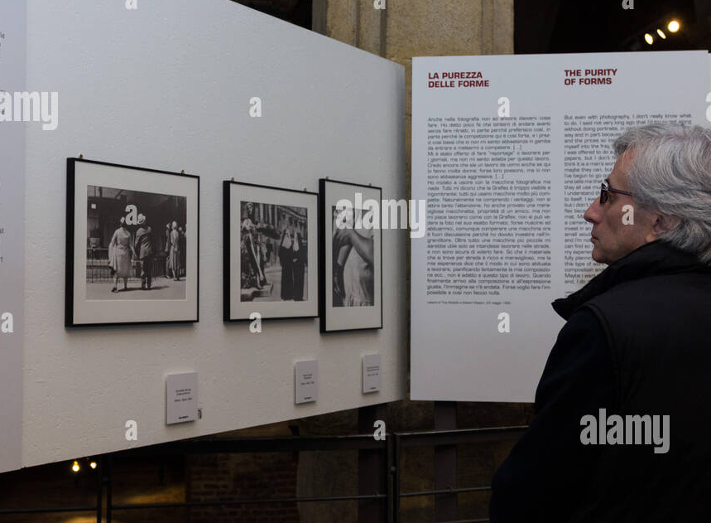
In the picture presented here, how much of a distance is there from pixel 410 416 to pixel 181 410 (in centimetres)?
210

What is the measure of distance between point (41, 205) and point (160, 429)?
1.12 meters

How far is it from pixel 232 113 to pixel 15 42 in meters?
1.19

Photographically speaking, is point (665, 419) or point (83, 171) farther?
point (83, 171)

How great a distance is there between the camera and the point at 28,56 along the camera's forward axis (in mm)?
3644

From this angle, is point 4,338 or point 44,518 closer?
point 4,338

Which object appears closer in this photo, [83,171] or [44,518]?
[83,171]

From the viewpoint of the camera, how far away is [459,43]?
6.18 meters

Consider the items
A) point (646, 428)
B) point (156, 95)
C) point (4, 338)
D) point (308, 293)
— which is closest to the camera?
point (646, 428)

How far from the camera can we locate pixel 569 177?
5.17 m

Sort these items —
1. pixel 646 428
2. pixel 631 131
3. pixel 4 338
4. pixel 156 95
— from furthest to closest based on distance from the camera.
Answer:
pixel 156 95 > pixel 4 338 > pixel 631 131 > pixel 646 428

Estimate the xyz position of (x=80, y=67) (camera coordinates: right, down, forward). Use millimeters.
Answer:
(-1100, -776, 3828)

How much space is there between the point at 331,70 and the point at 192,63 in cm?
103

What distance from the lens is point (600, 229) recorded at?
250 centimetres

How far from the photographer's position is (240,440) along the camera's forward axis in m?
4.67

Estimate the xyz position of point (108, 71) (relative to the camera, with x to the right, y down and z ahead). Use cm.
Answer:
(-102, -78, 394)

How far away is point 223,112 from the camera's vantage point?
14.7ft

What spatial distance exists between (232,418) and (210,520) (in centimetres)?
781

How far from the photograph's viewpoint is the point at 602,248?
98.8 inches

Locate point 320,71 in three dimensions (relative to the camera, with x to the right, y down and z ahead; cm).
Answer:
(-19, -101, 508)

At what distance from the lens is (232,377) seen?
4.51 meters

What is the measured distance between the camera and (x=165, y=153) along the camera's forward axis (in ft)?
13.7

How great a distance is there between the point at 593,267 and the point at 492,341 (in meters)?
0.68
